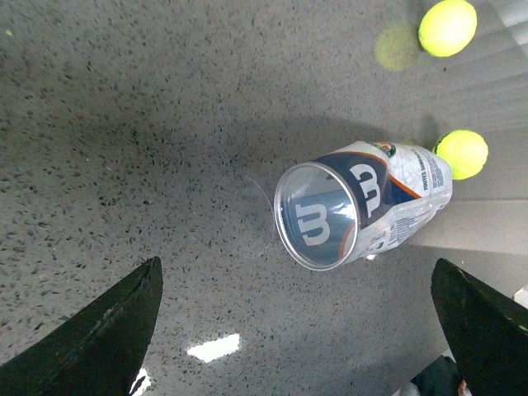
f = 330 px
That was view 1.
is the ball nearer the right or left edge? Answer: Right.
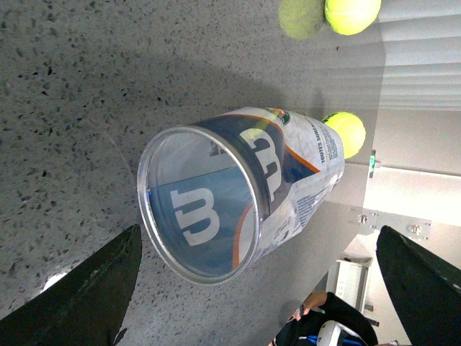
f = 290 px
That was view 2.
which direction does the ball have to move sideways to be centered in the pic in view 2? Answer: Left.
